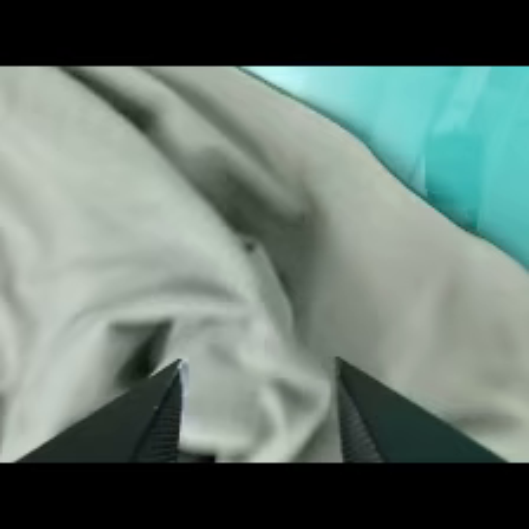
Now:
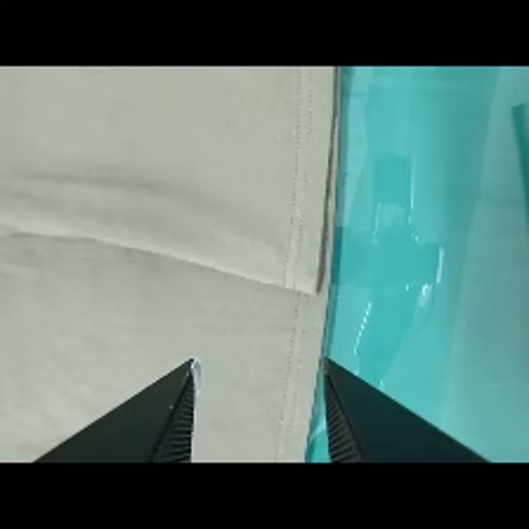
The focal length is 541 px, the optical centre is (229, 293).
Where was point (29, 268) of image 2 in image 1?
hidden
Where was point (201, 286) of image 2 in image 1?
out of view
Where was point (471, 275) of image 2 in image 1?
out of view
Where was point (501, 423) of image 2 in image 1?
out of view
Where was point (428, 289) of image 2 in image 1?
out of view
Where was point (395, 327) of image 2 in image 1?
out of view
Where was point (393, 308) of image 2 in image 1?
out of view
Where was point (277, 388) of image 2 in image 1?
out of view
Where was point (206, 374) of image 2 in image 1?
out of view
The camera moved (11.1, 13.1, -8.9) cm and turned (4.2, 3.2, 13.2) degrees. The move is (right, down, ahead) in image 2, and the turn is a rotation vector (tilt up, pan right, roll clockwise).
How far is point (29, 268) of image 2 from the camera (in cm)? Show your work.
Match in image 1: hidden, so can't triangulate
Depth ≈ 38.0 cm
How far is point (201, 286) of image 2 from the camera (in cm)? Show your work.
Match in image 1: out of view, so can't triangulate
Depth ≈ 34.9 cm
